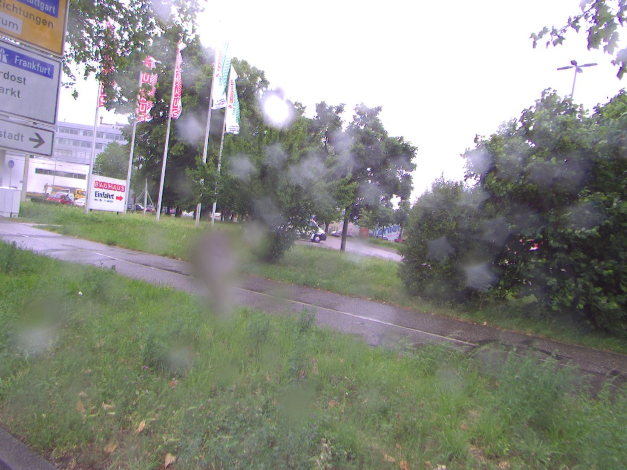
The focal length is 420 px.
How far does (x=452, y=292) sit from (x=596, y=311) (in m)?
2.69

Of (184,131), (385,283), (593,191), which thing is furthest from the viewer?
(184,131)

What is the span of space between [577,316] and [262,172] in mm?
8353

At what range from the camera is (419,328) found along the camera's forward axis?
24.1 ft

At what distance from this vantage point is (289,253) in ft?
53.1

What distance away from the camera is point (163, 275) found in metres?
9.65

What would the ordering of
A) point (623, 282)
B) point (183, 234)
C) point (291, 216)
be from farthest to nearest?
point (183, 234)
point (291, 216)
point (623, 282)

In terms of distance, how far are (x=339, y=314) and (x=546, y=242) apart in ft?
16.7

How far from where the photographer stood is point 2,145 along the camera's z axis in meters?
6.85

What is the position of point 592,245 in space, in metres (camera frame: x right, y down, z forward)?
(5.12, 0.19, 7.89)

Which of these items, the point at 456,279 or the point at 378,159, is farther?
the point at 378,159

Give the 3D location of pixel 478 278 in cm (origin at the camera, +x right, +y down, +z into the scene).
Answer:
(352, 89, 911)

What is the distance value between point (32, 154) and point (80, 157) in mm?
746

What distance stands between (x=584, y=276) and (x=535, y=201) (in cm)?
190

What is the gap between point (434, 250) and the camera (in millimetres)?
9715

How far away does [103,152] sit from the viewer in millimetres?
7751

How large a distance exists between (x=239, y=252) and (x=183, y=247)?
81.0 inches

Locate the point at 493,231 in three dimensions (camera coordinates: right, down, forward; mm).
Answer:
(3850, -72, 9132)

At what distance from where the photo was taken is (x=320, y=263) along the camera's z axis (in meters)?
14.9

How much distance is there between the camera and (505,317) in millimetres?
8873

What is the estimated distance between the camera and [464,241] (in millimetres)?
9544

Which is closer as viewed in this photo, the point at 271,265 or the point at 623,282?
the point at 623,282

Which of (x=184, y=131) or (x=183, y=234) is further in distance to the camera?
(x=184, y=131)
